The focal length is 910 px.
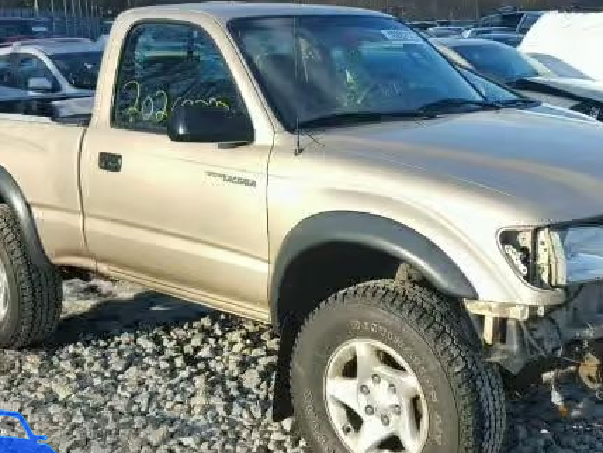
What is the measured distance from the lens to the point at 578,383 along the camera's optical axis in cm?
354

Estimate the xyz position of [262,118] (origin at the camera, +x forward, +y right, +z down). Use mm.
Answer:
(3885, -167, -458)

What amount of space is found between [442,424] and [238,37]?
78.3 inches

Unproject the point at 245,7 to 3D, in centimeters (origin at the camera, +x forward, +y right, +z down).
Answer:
(452, -28, -109)

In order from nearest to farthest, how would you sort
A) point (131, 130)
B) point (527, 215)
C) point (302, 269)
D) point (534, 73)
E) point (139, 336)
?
1. point (527, 215)
2. point (302, 269)
3. point (131, 130)
4. point (139, 336)
5. point (534, 73)

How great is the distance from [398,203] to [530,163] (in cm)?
55

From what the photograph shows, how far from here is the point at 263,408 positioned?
4.46 meters

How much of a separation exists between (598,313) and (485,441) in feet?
2.11

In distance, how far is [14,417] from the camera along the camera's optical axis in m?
4.47

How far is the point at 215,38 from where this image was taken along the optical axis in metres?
4.19

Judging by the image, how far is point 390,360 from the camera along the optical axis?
3455 mm

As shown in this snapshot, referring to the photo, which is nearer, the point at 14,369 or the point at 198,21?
the point at 198,21

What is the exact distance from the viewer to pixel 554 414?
4.25m

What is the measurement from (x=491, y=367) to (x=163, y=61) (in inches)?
90.8

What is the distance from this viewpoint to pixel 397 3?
49.7 m

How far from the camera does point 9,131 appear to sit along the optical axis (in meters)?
5.06

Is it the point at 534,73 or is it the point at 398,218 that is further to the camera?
the point at 534,73

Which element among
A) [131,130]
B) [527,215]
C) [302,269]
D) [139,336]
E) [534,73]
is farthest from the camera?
[534,73]

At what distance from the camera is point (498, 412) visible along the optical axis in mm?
3220

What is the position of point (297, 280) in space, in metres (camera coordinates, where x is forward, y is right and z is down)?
(3.81, -0.02, 0.22)

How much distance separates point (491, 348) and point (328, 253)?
0.80 meters

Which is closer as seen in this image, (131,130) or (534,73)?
(131,130)

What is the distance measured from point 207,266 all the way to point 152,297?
2.28 meters
